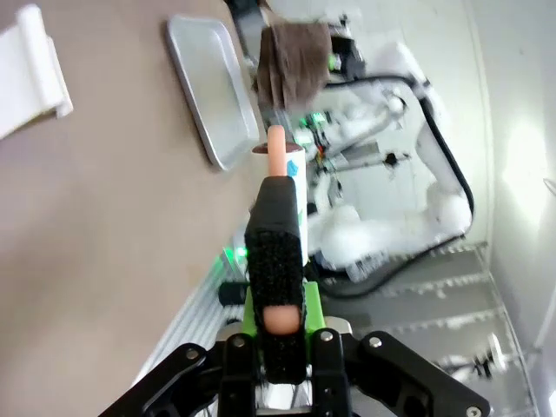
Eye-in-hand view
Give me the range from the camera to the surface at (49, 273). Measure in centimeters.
28 cm
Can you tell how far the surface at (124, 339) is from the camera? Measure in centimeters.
38 cm
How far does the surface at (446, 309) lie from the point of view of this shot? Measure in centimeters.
345 cm
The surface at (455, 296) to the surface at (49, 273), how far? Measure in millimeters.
4167 mm
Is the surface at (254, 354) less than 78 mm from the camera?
no
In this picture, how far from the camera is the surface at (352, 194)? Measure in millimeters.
3911 mm
